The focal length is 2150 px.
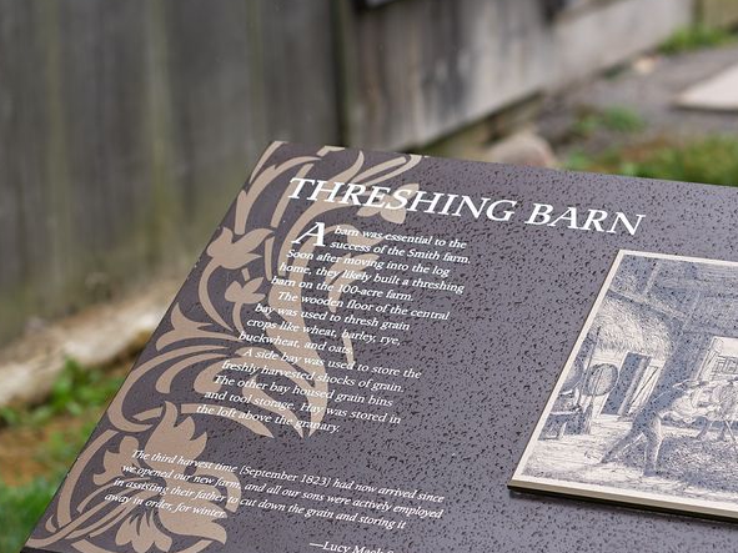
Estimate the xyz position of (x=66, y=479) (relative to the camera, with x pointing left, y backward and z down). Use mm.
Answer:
(354, -2555, 239)

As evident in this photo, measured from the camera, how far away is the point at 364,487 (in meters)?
2.42

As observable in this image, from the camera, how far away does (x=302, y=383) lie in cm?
256

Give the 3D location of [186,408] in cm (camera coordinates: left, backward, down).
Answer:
(22, -258, 16)

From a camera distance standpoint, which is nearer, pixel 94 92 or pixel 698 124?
pixel 94 92

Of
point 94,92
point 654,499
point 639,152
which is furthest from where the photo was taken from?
point 639,152

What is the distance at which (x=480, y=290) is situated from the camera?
2.63 m

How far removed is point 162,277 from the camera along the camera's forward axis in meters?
5.74

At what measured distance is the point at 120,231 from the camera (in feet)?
18.3

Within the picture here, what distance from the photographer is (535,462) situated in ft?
7.83

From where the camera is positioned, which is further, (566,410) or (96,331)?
(96,331)

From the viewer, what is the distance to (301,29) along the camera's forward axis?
616cm

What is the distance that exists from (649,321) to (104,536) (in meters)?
0.68

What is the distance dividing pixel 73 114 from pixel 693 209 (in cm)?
291

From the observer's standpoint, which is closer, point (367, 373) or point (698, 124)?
point (367, 373)

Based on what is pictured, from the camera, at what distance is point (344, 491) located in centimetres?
243

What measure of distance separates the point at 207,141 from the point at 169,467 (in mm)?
3385

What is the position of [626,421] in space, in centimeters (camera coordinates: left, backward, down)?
(-29, -241, 16)

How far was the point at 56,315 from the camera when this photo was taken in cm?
539

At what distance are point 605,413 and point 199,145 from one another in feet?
11.5

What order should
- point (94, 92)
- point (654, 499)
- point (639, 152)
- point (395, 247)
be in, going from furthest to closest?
point (639, 152), point (94, 92), point (395, 247), point (654, 499)

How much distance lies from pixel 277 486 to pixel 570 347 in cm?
38

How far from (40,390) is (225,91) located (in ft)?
3.68
